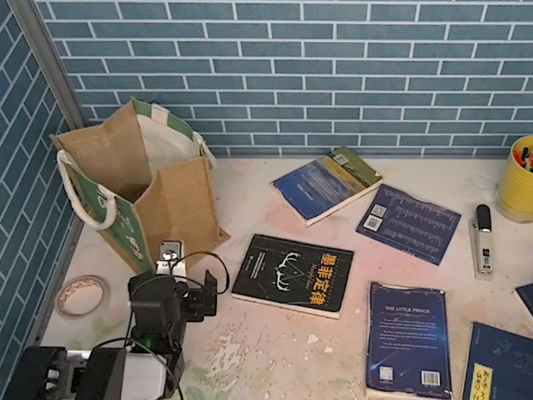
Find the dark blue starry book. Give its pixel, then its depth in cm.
(408, 338), 94.7 cm
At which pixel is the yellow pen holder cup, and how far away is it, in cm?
(525, 195), 107.0 cm
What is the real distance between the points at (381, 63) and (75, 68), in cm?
62.7
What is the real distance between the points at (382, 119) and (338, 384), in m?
0.58
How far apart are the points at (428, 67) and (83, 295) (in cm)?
81.0
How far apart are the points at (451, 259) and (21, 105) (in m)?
0.87
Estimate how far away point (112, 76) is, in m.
1.10
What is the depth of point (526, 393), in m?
0.88
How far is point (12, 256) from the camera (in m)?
0.95
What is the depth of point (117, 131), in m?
0.99
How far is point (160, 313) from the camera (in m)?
0.73
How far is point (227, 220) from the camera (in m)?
1.13
